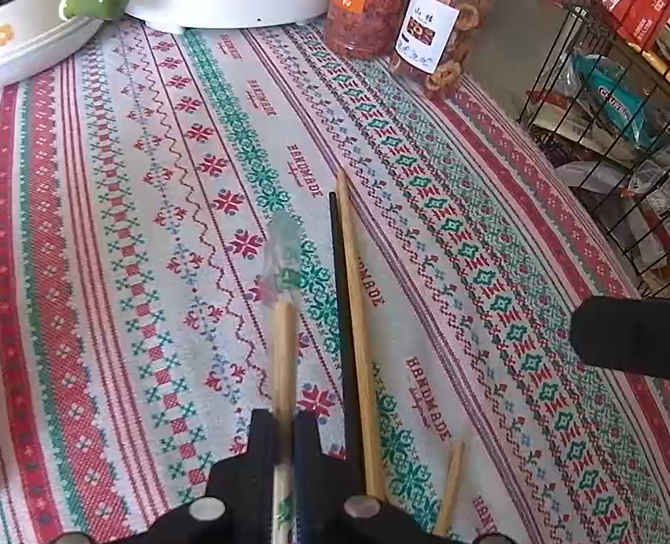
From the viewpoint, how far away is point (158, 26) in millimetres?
300

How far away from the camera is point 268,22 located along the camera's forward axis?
0.983ft

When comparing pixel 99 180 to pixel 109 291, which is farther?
pixel 99 180

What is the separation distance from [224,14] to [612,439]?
1.237 feet

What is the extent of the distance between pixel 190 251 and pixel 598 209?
1.445 feet

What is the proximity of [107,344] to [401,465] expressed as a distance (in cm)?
13.6

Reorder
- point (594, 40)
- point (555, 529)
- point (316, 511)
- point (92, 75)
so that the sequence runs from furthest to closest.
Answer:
point (594, 40), point (92, 75), point (555, 529), point (316, 511)

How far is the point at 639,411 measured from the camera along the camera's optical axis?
20.1cm

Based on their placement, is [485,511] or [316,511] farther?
[485,511]

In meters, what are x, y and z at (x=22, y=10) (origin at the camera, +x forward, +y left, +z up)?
(0.190, 0.193, 0.181)

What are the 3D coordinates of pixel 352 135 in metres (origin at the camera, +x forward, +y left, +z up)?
(0.267, -0.012, 0.087)

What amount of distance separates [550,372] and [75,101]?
333 mm

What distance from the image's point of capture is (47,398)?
14.7cm

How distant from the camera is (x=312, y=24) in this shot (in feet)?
1.122

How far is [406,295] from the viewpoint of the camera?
8.33 inches

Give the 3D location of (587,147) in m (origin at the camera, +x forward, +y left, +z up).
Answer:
(0.404, -0.278, 0.141)

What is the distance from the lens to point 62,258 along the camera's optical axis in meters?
0.181

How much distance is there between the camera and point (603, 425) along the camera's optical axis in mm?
194

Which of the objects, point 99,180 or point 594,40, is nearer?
point 99,180

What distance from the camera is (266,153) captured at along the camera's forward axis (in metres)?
0.243

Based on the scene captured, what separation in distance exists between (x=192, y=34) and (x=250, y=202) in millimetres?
188

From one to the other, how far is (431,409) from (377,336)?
4.1 centimetres

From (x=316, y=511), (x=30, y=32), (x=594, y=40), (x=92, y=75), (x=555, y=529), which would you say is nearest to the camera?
(x=316, y=511)
